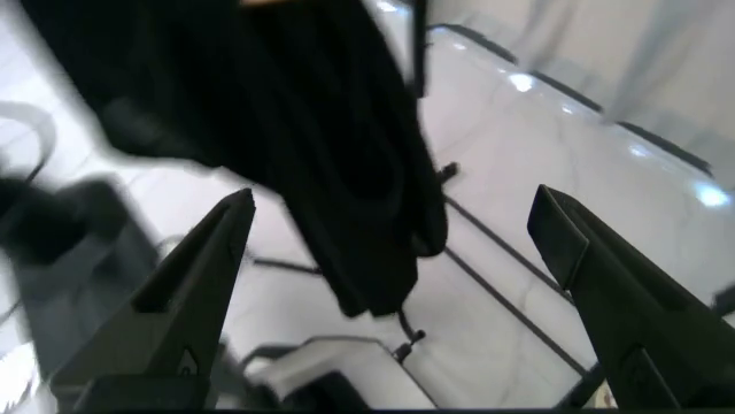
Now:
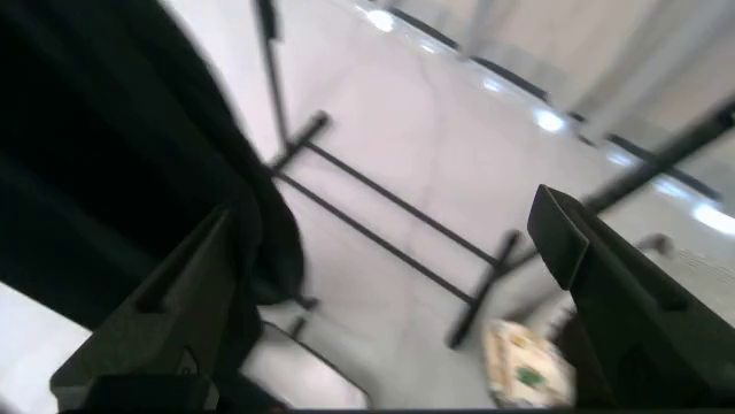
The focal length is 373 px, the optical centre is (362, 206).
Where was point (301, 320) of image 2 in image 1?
[408, 348]
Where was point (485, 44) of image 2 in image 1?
[633, 109]
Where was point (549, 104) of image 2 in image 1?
[711, 176]
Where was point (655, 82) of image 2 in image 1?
out of view
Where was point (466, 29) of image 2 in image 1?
[612, 94]
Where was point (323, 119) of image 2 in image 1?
[452, 170]
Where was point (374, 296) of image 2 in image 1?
[480, 344]
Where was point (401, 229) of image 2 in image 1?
[517, 283]
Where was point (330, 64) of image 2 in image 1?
[466, 121]
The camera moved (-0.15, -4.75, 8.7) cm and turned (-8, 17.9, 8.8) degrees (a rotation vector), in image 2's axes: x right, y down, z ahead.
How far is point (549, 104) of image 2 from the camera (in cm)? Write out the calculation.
Match in image 1: (711, 176)
Lens distortion: too large to triangulate
Depth by eye: about 135.5 cm
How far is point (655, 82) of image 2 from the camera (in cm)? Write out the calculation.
Match in image 1: out of view, so can't triangulate
Depth by eye: about 104.5 cm
